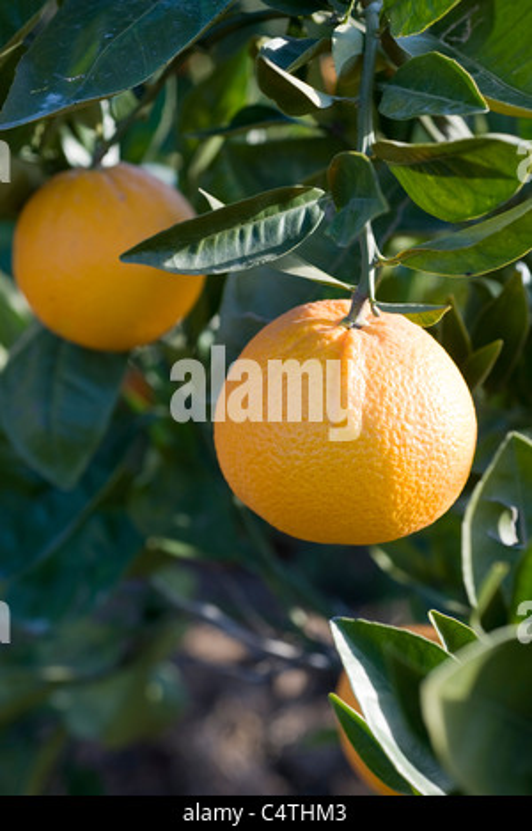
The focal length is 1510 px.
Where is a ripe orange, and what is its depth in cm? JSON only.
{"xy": [375, 442], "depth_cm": 45.5}
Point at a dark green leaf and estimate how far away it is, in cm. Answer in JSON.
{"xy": [234, 234], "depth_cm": 46.0}
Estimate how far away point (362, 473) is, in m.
0.455
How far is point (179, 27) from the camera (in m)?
0.492
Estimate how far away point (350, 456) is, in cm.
45.4
